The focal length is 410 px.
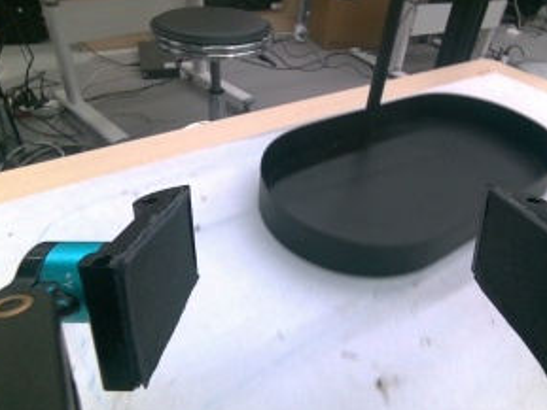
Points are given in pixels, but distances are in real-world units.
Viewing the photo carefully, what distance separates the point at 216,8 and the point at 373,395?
118.4 centimetres

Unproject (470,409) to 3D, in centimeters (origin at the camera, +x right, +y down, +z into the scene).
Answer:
(9.8, 10.1, 19.6)

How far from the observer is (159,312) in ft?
0.274

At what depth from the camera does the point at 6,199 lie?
306 millimetres

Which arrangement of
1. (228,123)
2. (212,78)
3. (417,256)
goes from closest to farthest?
(417,256)
(228,123)
(212,78)

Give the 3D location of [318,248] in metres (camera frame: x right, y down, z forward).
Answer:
(0.029, 0.027, 0.256)

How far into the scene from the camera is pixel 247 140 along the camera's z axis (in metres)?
0.385

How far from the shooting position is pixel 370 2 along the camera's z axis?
7.905 ft

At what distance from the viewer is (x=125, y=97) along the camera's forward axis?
1806 mm

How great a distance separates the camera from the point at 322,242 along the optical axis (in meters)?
0.251

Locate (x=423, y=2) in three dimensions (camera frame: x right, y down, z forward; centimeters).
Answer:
(76.8, -103.9, 206.0)

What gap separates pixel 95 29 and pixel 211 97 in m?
0.646

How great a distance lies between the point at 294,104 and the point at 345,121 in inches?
4.42

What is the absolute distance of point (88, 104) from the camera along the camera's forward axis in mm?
1614

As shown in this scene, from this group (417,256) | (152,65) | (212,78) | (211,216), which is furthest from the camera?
(152,65)

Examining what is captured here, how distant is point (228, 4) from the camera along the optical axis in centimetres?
246.5

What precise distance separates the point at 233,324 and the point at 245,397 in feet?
0.140

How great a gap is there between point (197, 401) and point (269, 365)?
3.9 centimetres

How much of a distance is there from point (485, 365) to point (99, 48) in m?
2.393

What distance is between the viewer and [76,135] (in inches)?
60.59

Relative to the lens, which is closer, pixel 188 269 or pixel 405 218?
pixel 188 269

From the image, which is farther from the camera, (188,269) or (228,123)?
(228,123)

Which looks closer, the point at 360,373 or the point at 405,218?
the point at 360,373
